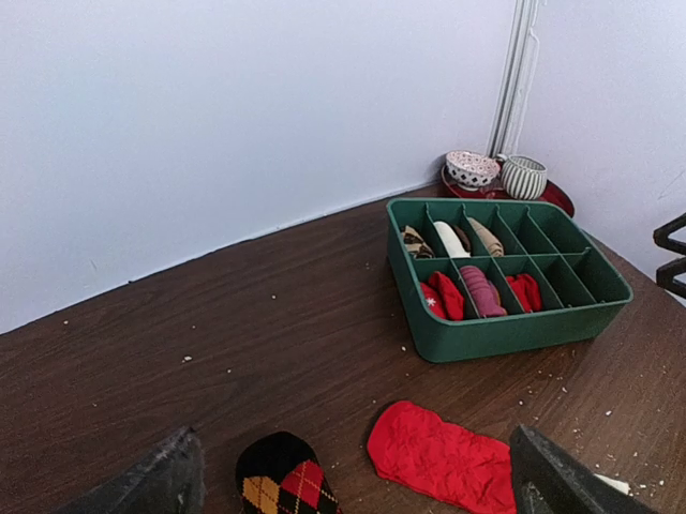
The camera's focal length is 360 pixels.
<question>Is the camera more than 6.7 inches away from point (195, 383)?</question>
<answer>yes</answer>
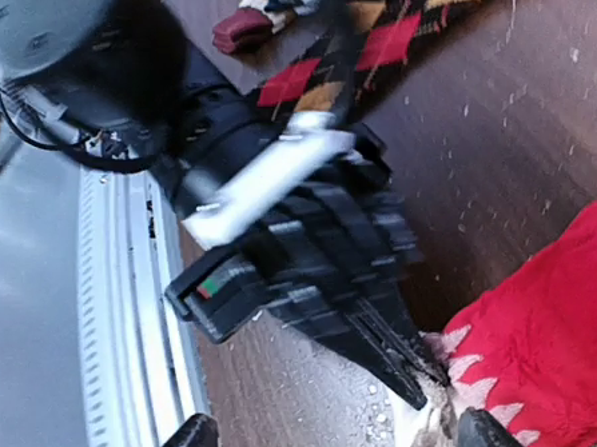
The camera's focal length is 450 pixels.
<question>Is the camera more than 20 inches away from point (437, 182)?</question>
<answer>no</answer>
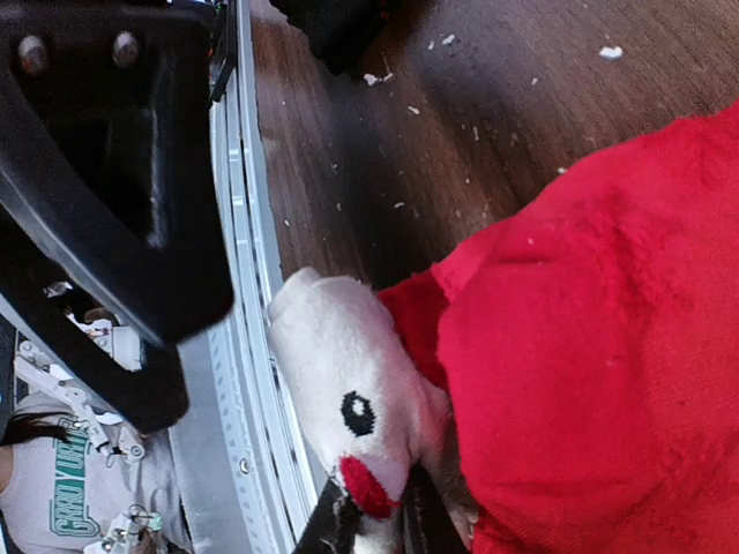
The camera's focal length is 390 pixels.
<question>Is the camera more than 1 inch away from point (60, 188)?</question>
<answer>yes</answer>
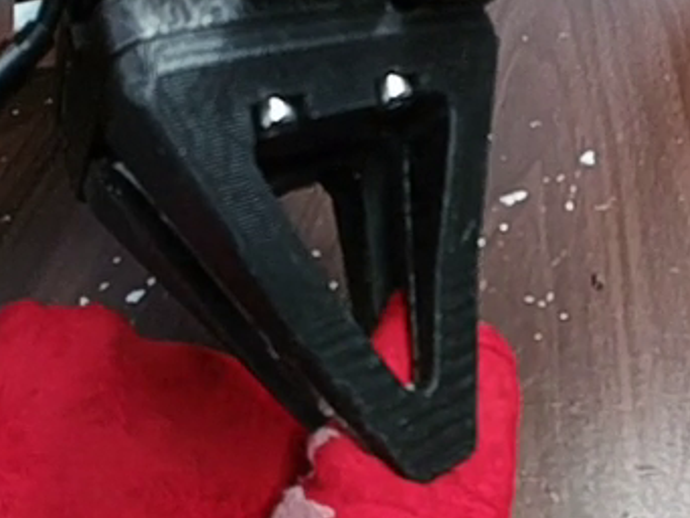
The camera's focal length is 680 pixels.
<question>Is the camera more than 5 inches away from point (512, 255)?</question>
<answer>yes</answer>
